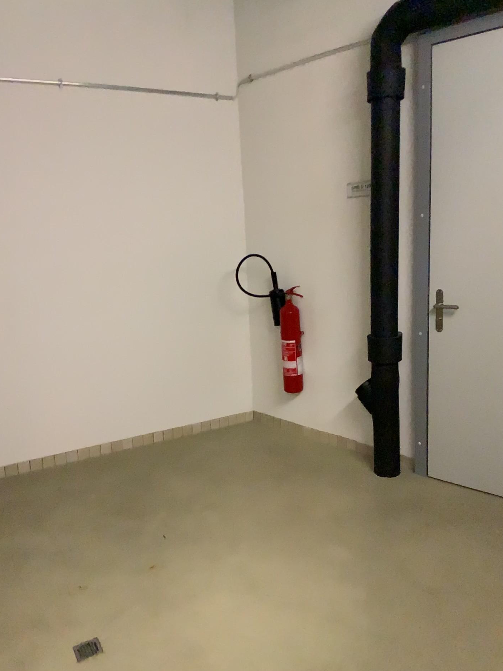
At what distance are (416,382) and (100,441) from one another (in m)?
2.11

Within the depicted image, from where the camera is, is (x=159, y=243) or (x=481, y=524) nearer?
(x=481, y=524)

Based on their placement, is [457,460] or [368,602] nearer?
[368,602]

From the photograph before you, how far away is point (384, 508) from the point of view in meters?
2.96

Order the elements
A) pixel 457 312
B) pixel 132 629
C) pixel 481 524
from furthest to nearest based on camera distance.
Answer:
pixel 457 312 → pixel 481 524 → pixel 132 629

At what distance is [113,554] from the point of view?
2675 mm

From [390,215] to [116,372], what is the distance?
205 cm

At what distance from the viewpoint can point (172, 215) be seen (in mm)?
3896

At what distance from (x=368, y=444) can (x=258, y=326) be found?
46.9 inches

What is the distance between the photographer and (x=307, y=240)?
12.3 feet

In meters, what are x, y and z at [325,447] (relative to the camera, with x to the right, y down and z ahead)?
(0.49, 0.74, 3.79)

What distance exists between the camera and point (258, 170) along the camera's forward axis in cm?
396

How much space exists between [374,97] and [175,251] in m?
1.66

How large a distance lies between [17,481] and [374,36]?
324cm

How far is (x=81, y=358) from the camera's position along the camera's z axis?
3730mm

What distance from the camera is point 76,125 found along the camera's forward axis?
3.50m

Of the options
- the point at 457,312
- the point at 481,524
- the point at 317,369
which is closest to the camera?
the point at 481,524

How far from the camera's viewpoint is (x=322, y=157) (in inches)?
139

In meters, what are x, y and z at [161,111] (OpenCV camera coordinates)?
(-0.59, -1.48, 3.75)

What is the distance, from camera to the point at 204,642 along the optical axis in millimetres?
2088

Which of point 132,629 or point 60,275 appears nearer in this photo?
point 132,629

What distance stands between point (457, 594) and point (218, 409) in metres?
2.34

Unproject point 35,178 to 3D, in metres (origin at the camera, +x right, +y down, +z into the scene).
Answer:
(-1.30, -0.95, 3.42)
